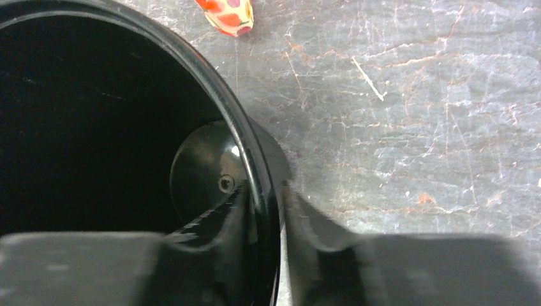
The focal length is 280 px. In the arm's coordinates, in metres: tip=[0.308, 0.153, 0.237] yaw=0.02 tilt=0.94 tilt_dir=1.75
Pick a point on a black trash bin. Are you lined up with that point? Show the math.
Black trash bin: pixel (115, 97)
Where the gripper would land if lowered straight down: (303, 172)
Gap right in the picture: about -0.118 m
Gap up in the picture: about 0.059 m
Picture right, in the arm's axes = (cos(yaw), sin(yaw)) = (cos(0.02), sin(0.02)) = (1.000, 0.020)
Picture up, in the arm's axes = (-sin(yaw), cos(yaw)) = (-0.020, 1.000)
Move = gap right * picture right + gap up * picture up = -0.118 * (1.000, 0.020) + 0.059 * (-0.020, 1.000) = (-0.119, 0.057) m
Target = tip + move = (0.308, 0.153) + (-0.119, 0.057) = (0.189, 0.210) m
Length of the move = sqrt((-0.119)^2 + 0.057^2) = 0.132 m
Lined up (within 0.02 m)? 0.132 >= 0.02, so no
